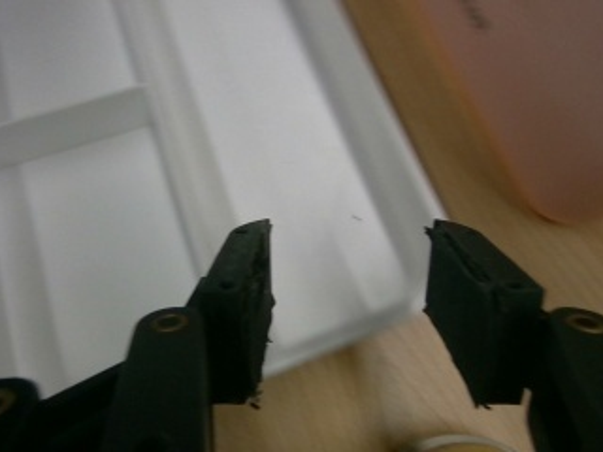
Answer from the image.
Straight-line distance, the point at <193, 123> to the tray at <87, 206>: 0.055 m.
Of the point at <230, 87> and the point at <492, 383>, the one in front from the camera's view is the point at <492, 383>.
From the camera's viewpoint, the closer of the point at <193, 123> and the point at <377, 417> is the point at <377, 417>.
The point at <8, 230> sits 0.163 m from the camera.
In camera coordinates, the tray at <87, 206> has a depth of 0.166 m.
